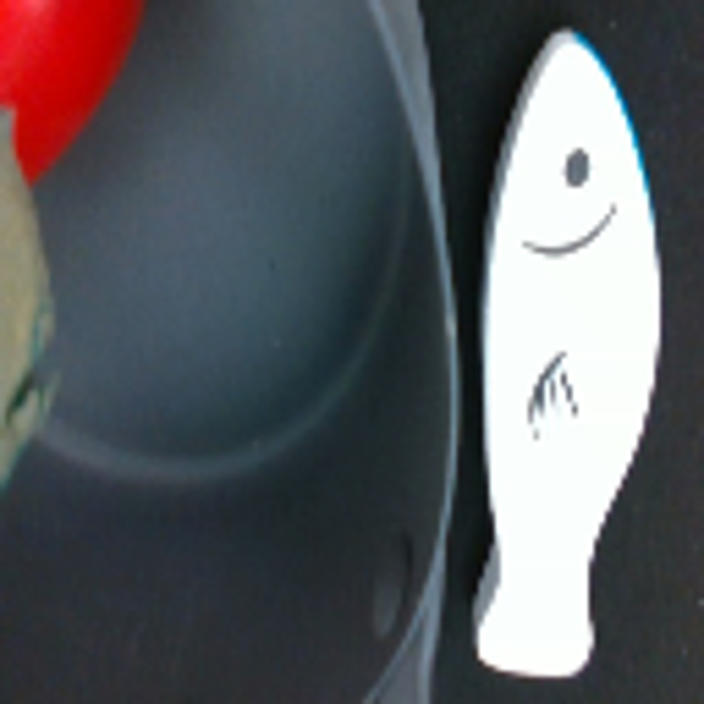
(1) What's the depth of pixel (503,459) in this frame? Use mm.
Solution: approximately 132 mm
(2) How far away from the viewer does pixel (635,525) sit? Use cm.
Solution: approximately 15.7 cm
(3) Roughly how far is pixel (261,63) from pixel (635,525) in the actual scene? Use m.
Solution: approximately 0.114 m
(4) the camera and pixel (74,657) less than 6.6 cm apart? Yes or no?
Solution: no
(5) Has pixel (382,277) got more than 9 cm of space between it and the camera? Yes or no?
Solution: yes
